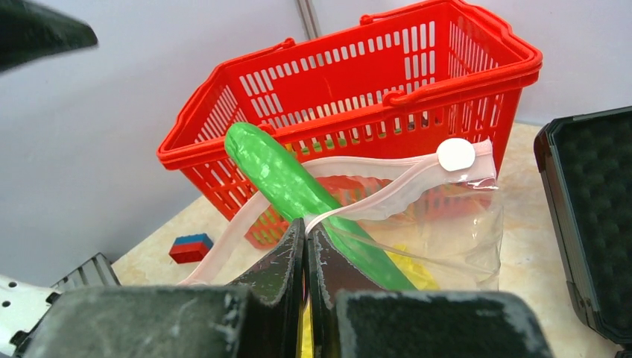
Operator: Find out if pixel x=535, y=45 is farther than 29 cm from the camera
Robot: yes
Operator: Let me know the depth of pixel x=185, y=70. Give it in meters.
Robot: 0.698
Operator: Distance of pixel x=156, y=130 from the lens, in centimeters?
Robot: 69.5
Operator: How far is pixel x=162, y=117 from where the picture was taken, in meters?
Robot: 0.696
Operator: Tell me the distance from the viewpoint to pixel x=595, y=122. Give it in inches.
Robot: 12.5
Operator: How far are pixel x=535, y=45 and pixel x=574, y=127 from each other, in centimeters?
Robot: 31.4
